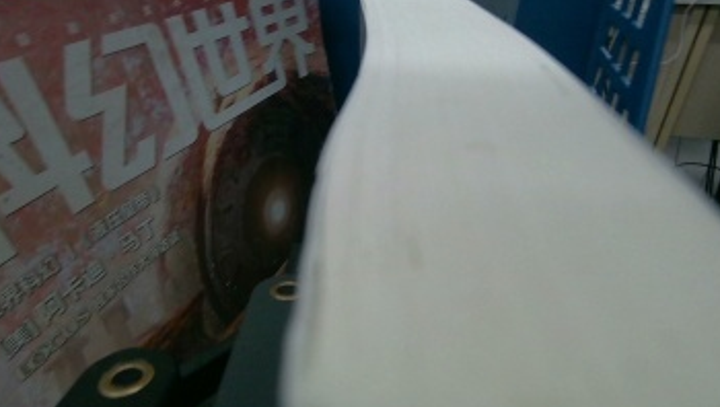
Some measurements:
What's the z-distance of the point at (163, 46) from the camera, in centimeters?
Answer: 14.1 centimeters, roughly.
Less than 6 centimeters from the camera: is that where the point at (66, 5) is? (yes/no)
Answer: no
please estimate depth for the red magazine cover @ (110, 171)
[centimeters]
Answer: I'd say 12.8 centimeters.
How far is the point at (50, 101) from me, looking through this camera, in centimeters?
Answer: It's 11.1 centimeters away.
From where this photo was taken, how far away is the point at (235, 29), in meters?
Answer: The depth is 0.170 meters.
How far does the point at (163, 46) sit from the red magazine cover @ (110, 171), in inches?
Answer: Around 1.7 inches, point to point.
